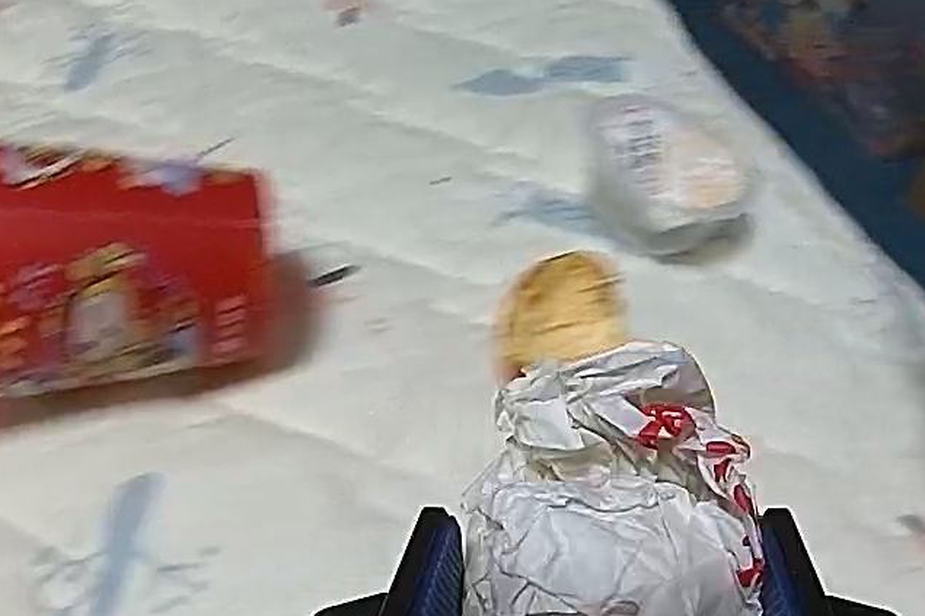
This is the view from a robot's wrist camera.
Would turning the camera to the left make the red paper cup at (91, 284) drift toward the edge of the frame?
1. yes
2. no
2
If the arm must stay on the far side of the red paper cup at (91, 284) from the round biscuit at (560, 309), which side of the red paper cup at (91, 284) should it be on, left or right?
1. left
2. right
1
